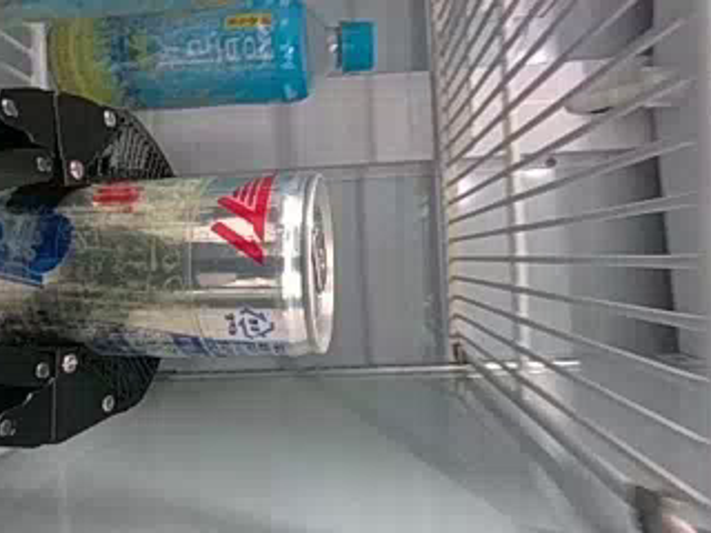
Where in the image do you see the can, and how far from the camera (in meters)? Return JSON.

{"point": [209, 267], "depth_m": 0.13}

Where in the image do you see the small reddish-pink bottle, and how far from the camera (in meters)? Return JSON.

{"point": null, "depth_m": null}

